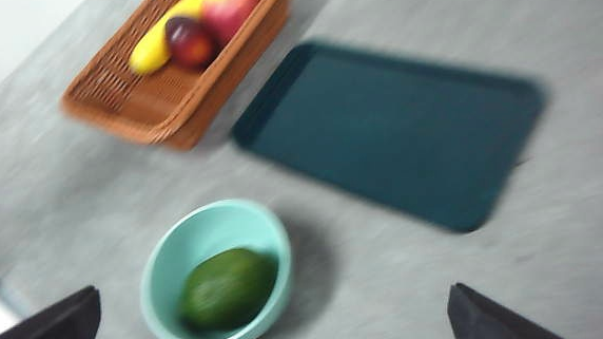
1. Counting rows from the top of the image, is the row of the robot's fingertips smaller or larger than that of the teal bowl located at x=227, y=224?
larger
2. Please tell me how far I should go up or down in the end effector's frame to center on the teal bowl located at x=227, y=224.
down 4.1 in
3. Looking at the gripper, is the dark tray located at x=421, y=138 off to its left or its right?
right
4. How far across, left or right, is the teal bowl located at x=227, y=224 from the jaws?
left 1.6 in
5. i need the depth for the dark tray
approximately 16.4 in
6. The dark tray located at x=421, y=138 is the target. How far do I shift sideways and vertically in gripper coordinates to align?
right 5.1 in and down 1.6 in
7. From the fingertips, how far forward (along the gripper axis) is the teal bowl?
approximately 10.2 in
